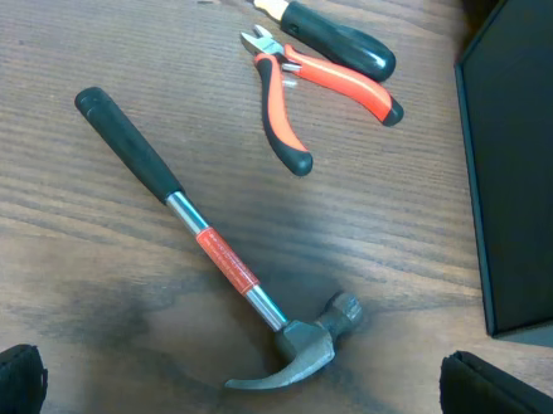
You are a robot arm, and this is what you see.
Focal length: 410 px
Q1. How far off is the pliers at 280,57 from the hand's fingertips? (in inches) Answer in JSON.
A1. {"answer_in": 7.9}

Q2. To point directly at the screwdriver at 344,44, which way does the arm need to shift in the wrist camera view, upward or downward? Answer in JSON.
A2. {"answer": "up"}

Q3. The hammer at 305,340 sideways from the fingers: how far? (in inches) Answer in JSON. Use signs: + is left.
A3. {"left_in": -1.0}

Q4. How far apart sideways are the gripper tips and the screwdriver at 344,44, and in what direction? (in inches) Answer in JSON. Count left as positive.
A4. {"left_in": -2.3}

